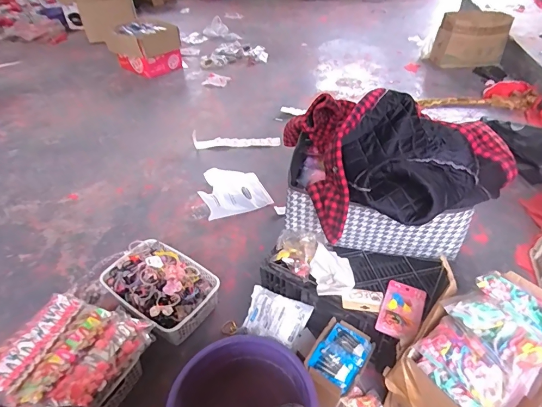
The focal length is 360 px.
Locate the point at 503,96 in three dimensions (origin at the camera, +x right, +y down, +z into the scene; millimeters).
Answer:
(1224, -563, 1896)

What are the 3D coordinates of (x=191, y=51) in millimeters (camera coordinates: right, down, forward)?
(-588, -1119, 2660)

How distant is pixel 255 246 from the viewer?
1.182 m

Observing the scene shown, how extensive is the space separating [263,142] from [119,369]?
1148 mm

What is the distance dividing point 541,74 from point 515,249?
4.550ft

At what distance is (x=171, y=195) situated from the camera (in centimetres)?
143.0

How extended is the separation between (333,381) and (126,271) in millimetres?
593

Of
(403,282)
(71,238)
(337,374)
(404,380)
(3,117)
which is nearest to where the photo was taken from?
(404,380)

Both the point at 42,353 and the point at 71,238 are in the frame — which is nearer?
the point at 42,353

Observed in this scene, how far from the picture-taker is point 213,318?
0.977 meters

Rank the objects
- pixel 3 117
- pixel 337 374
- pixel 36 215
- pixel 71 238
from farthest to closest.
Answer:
pixel 3 117
pixel 36 215
pixel 71 238
pixel 337 374

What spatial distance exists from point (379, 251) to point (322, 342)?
26.1 cm

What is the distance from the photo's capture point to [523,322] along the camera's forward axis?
59.7cm

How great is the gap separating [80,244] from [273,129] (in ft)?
3.487

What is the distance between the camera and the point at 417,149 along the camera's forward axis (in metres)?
0.747

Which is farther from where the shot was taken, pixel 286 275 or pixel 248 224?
pixel 248 224

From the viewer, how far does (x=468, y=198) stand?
2.332 feet

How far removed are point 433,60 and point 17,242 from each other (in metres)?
2.478

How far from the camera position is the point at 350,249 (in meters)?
0.895

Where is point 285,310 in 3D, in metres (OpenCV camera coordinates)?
(0.035, 0.259, 0.867)

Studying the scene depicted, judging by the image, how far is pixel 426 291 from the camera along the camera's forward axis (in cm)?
80.7

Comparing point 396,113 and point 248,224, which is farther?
point 248,224

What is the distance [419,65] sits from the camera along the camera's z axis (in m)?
2.284
